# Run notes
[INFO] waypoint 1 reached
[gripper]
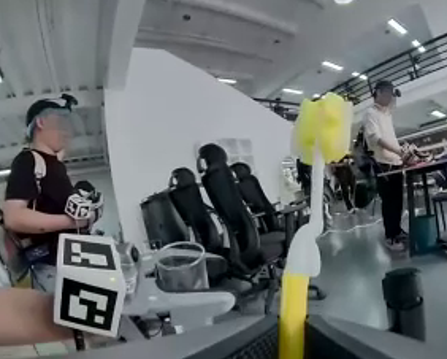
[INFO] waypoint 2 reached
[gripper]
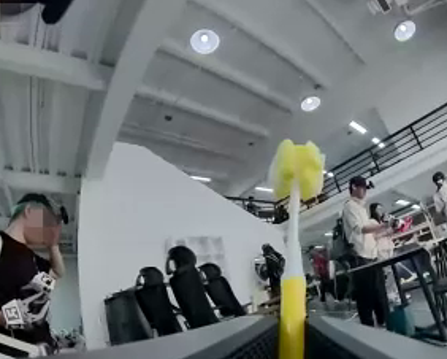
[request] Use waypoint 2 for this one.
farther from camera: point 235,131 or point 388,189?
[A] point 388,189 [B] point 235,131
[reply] B
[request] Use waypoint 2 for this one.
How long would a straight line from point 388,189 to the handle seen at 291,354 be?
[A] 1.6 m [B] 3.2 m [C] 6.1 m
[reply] C
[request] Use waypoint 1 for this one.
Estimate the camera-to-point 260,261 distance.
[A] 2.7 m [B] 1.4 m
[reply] B
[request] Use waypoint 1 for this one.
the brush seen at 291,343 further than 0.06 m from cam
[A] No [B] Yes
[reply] B
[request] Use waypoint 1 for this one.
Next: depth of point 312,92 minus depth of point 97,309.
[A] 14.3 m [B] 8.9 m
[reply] B
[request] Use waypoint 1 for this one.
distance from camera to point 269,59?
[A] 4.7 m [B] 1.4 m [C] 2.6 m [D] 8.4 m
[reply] D
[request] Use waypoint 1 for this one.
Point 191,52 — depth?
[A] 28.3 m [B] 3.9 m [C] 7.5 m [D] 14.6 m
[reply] C
